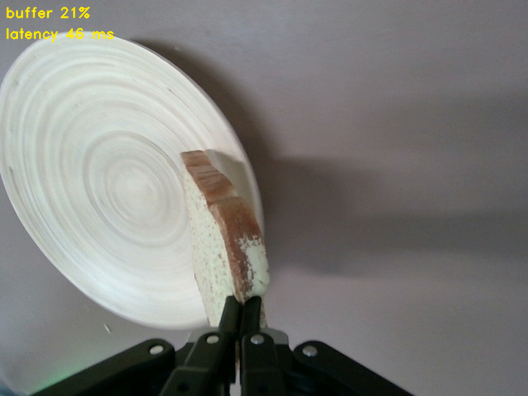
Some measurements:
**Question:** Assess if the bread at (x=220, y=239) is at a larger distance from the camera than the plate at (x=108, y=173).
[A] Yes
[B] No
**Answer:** B

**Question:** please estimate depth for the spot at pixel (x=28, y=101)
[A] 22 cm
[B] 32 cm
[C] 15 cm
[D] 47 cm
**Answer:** B

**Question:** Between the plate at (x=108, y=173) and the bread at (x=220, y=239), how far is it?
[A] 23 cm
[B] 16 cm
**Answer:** A

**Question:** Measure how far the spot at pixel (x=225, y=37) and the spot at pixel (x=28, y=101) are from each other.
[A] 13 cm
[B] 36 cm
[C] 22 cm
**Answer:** C

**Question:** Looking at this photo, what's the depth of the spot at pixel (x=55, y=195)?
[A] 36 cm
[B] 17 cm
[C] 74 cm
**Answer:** A

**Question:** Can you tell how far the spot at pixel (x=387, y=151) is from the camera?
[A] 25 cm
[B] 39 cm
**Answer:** A

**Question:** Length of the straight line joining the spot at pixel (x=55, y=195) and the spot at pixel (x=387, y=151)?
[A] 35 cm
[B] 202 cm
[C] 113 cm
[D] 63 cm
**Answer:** A

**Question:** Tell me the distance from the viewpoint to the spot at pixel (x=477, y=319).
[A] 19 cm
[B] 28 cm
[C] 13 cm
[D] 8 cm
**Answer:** B

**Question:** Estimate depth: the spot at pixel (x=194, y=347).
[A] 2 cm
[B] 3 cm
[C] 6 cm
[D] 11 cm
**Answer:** D

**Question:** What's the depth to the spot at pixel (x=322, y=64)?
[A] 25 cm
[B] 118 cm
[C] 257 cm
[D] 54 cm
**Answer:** A

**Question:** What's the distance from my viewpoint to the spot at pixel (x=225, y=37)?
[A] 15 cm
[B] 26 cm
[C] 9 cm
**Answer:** B

